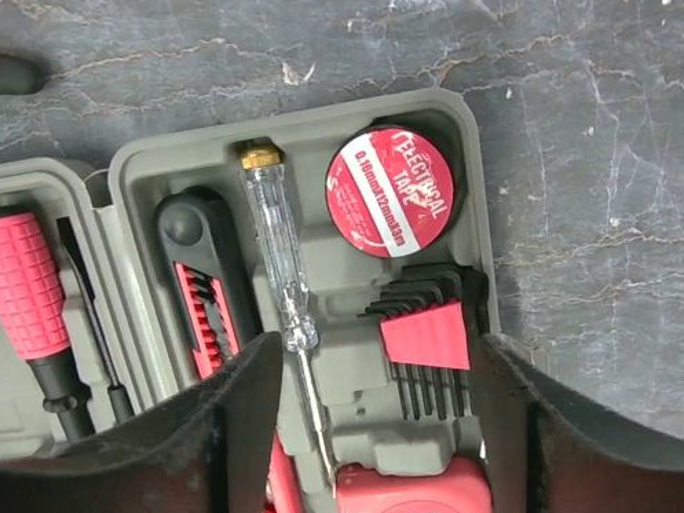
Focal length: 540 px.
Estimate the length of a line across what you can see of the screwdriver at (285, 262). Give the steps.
Real size ≈ 12.9 cm
Opposite edges: (258, 145), (335, 472)
Size in the image = √((335 − 258)² + (472 − 145)²) = 336 px
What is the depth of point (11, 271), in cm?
18.9
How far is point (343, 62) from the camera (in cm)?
18.3
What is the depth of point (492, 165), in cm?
19.0
